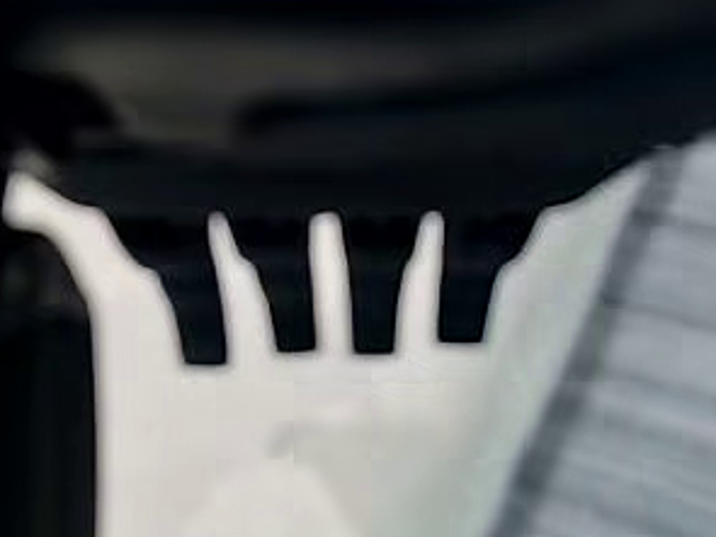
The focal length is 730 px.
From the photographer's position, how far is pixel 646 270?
0.689m

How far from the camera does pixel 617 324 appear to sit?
66.9 centimetres

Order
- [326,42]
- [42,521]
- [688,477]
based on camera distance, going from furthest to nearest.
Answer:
[688,477] > [42,521] > [326,42]

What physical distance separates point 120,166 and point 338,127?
2.2 centimetres

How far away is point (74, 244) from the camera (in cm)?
29.6

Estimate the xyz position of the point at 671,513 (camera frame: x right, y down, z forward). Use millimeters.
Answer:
(255, 199, 572)

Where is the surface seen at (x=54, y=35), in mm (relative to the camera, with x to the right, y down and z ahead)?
(-21, -16, 55)

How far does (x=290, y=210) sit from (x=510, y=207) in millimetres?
25

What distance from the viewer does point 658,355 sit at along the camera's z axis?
25.31 inches

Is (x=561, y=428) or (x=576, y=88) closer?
(x=576, y=88)

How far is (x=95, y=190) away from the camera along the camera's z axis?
76mm

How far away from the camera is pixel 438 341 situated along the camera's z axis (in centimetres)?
13.6

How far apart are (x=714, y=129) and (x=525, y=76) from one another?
2.1cm

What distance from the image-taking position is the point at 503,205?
0.276 ft

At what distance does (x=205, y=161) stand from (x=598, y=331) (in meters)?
0.647

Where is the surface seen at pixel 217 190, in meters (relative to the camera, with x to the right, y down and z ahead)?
(-0.014, -0.008, 0.077)

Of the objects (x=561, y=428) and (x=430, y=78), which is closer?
(x=430, y=78)

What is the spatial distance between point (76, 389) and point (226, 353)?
55 millimetres

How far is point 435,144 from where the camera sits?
6.7 centimetres

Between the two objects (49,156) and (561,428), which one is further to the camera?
(561,428)

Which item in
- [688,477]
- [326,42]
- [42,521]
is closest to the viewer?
[326,42]

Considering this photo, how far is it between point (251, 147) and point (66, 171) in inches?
0.71

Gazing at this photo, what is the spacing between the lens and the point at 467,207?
8.4 cm
